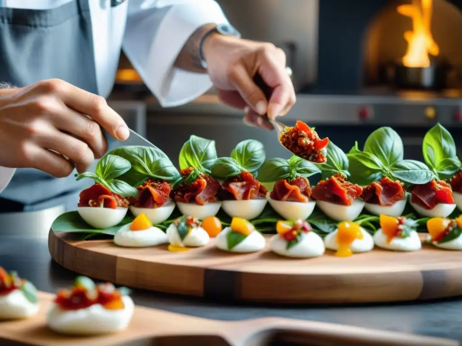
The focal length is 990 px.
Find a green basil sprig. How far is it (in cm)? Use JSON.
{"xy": [385, 160], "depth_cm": 94.7}
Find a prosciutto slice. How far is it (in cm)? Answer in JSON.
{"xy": [101, 198], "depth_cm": 87.7}
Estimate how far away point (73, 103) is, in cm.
88.6
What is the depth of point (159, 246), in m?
0.85
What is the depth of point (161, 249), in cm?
84.7
